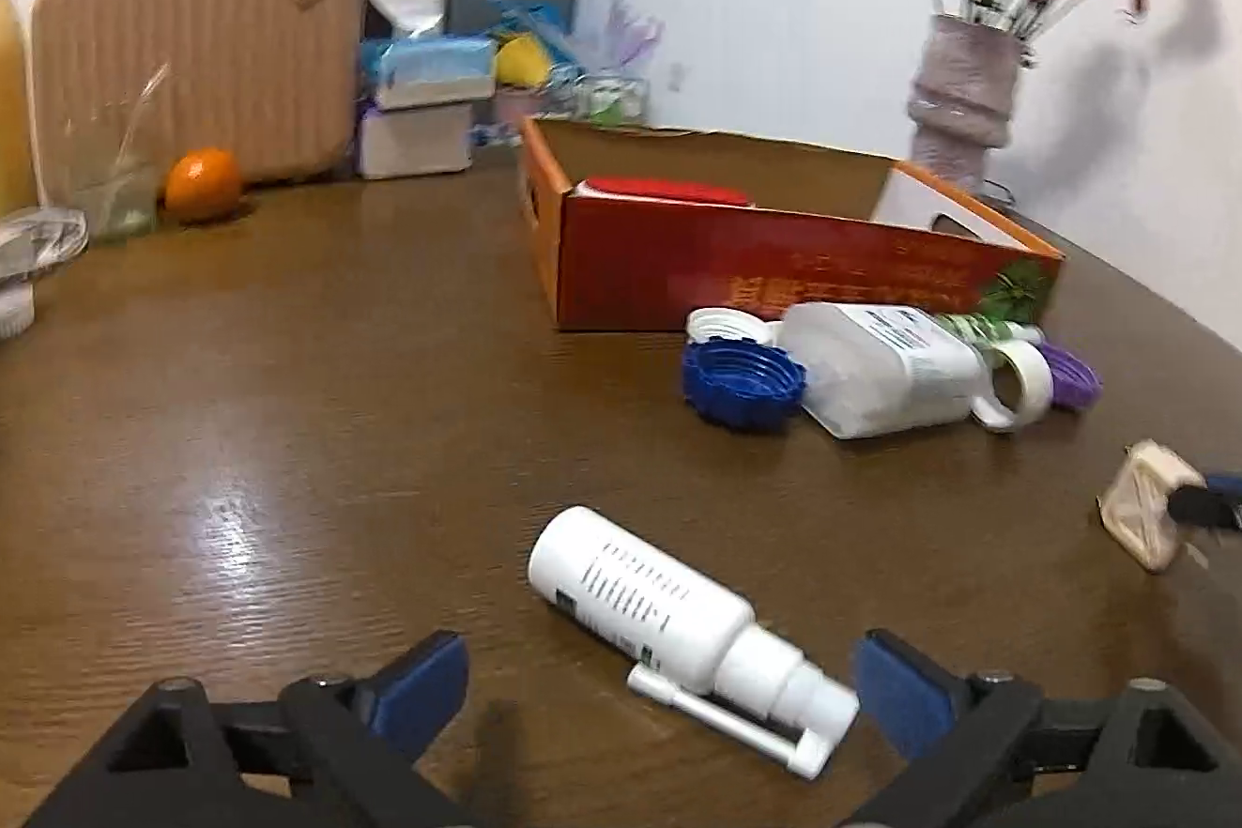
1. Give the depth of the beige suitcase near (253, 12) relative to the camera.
39.0 centimeters.
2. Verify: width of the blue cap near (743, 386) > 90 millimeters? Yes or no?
No.
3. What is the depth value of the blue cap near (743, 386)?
29.0 centimeters.
